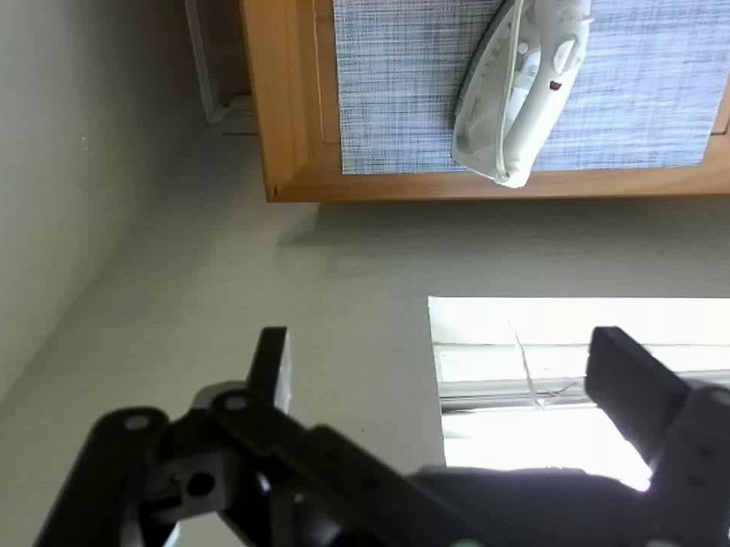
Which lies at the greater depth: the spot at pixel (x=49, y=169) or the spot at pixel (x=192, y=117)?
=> That's the spot at pixel (x=192, y=117).
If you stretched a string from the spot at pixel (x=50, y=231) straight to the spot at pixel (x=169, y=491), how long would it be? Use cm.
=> ~68.2cm
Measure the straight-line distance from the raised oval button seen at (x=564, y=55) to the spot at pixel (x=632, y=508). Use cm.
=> Somewhere around 52.4cm.
